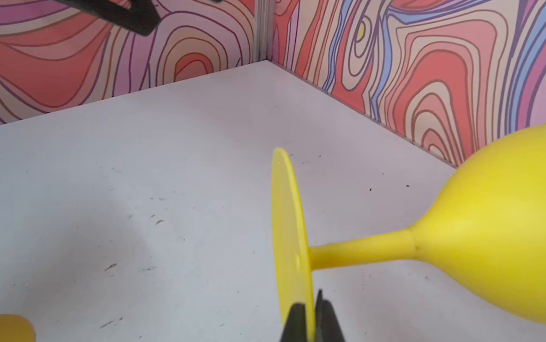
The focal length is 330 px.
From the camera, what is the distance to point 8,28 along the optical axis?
0.520 meters

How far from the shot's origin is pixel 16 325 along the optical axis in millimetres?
312

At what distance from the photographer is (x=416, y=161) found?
519 millimetres

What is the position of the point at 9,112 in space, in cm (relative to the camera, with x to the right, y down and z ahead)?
(-43.1, -9.5, 58.0)

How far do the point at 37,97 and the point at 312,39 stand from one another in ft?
1.723

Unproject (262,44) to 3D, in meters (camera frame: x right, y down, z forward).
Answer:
(-0.026, -0.302, 0.808)

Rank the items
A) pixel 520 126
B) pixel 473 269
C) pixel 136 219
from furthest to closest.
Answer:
pixel 520 126
pixel 136 219
pixel 473 269

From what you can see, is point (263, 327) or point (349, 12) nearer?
point (263, 327)

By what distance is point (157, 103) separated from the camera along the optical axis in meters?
0.598

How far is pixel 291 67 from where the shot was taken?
790mm

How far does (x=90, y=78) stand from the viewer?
627 mm

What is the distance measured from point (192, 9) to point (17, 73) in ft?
1.031

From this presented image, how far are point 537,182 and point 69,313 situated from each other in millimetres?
362

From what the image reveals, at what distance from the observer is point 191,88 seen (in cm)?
64.7

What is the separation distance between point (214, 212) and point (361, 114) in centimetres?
35.6

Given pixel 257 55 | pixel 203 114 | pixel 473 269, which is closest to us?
pixel 473 269

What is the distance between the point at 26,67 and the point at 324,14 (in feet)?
1.765

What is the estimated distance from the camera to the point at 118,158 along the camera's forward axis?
48.0 cm

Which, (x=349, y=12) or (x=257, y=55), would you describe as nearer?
(x=349, y=12)

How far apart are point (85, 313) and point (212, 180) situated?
0.623 ft

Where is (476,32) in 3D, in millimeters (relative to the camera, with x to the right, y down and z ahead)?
(314, -199, 455)

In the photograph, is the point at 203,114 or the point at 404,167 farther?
the point at 203,114

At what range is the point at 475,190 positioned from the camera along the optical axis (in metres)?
0.116
